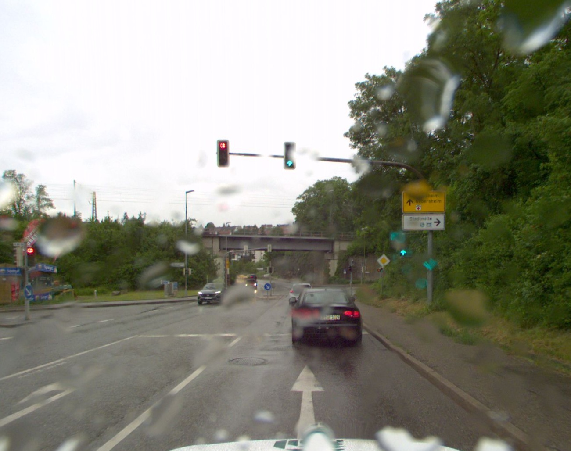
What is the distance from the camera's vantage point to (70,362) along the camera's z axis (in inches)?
327

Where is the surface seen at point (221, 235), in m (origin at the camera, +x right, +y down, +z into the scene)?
(-10.44, 1.90, 72.15)

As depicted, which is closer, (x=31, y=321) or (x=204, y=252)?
(x=31, y=321)

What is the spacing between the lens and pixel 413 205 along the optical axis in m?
16.0

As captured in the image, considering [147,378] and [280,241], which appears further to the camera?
[280,241]

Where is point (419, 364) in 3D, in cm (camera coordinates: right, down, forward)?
(229, 234, 693)

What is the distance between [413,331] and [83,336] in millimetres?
9664

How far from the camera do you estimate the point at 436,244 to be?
18378 millimetres

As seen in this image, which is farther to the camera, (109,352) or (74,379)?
(109,352)

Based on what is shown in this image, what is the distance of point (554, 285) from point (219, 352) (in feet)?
23.8

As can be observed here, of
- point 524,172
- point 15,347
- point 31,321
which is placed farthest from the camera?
point 31,321

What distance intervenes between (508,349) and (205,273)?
5390 centimetres

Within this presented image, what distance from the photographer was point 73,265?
5302 centimetres

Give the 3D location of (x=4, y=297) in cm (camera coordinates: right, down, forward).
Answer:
(-1900, 496, 2938)

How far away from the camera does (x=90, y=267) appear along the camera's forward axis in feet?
177

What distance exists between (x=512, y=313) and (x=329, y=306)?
4876 millimetres

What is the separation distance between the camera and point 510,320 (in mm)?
10360

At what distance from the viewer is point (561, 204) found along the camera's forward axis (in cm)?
863

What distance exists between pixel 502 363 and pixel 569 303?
1.84 meters

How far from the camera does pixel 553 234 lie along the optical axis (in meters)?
8.17

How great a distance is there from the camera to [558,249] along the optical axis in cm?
855

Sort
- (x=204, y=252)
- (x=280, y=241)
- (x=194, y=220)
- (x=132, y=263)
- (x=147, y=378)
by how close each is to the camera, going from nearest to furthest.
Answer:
(x=147, y=378)
(x=132, y=263)
(x=204, y=252)
(x=194, y=220)
(x=280, y=241)

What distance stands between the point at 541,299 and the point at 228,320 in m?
11.4
